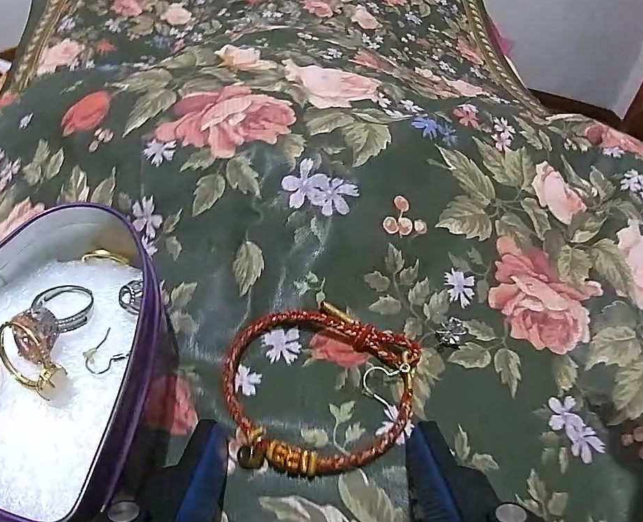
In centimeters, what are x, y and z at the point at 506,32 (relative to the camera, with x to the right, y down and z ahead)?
(76.1, -99.2, 149.5)

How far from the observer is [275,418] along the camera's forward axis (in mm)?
121

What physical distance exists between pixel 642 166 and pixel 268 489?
0.267 metres

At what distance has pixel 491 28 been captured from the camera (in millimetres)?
674

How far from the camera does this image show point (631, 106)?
167.7 centimetres

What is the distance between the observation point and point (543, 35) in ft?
4.925

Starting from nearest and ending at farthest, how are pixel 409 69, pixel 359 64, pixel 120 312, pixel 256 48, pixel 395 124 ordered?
pixel 120 312, pixel 395 124, pixel 256 48, pixel 359 64, pixel 409 69

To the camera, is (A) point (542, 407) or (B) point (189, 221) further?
(B) point (189, 221)

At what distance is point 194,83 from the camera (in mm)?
199

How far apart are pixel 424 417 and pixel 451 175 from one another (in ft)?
0.366

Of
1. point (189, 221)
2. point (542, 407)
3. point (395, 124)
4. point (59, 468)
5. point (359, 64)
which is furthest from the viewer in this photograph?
point (359, 64)

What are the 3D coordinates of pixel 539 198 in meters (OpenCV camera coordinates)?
(0.109, -0.035, 0.196)

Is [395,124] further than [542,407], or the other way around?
[395,124]

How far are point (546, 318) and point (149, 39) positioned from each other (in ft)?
1.655

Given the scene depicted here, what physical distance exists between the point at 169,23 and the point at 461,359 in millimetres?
534

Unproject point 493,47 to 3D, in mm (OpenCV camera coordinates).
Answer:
(300, -391, 650)

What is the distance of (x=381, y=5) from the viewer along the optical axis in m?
0.588

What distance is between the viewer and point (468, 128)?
0.207 meters

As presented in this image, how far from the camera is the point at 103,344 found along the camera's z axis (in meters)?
0.105

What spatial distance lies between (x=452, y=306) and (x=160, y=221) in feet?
0.393

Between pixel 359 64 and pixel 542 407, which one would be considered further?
pixel 359 64

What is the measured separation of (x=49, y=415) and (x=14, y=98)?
0.224 m

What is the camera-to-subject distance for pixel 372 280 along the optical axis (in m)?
0.161
